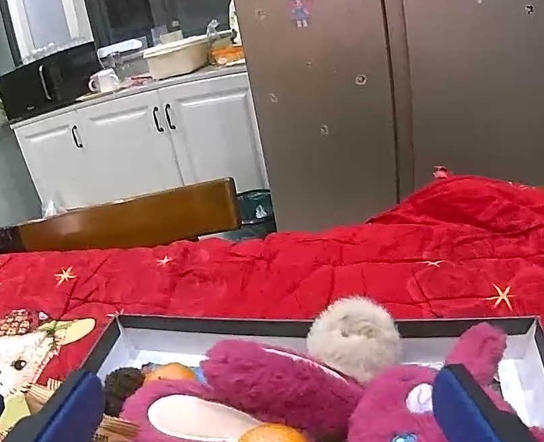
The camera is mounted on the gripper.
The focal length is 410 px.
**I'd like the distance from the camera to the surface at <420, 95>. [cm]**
103 centimetres

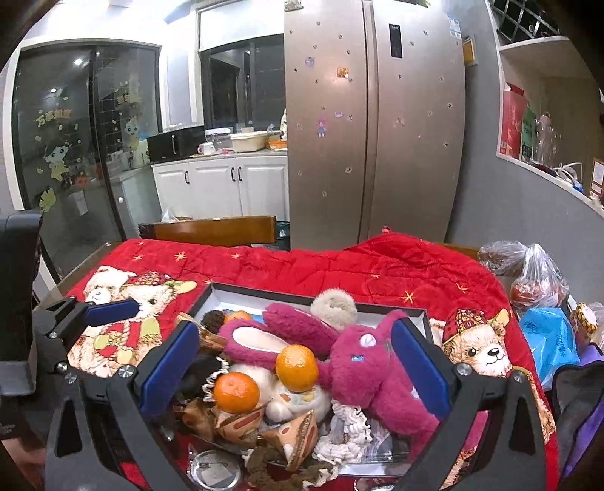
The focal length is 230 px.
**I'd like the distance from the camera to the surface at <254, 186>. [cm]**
165 centimetres

